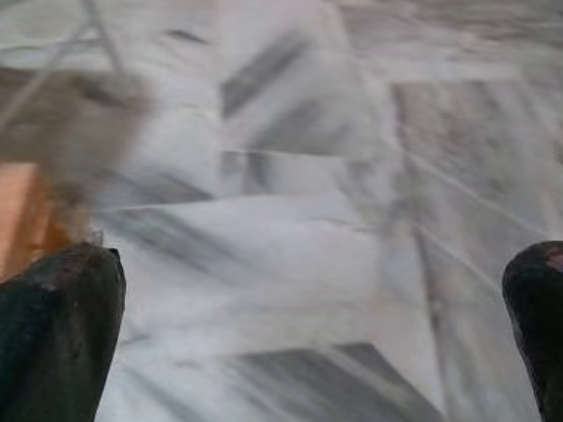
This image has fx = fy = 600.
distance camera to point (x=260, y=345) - 91 cm
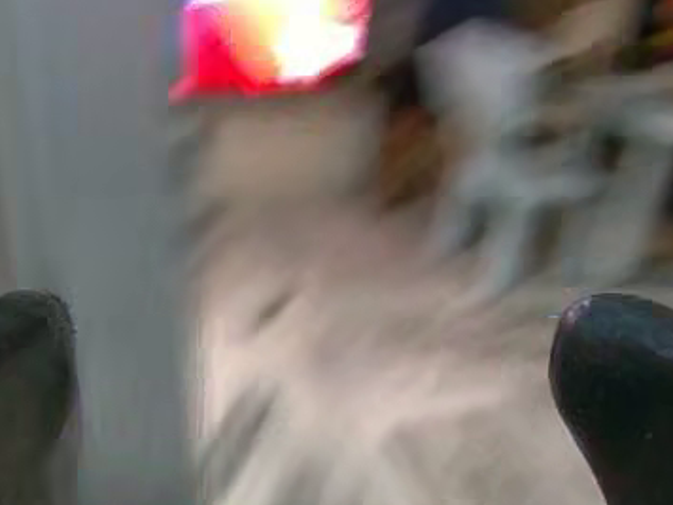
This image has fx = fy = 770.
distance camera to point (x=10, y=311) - 8 cm
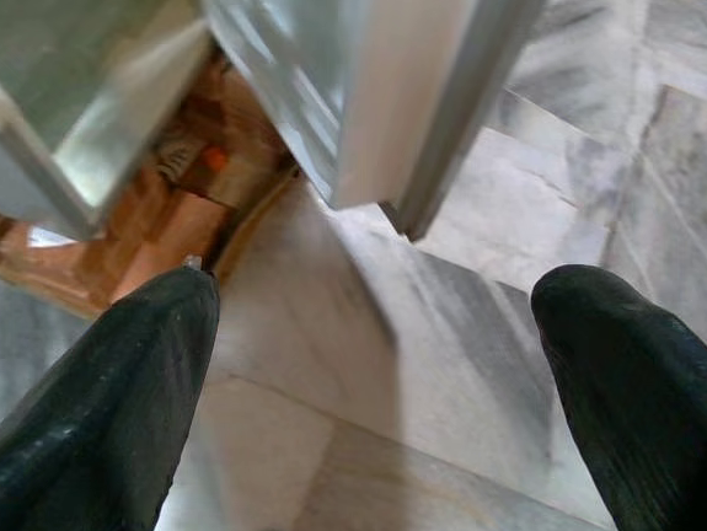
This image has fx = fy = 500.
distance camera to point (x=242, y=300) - 80 cm
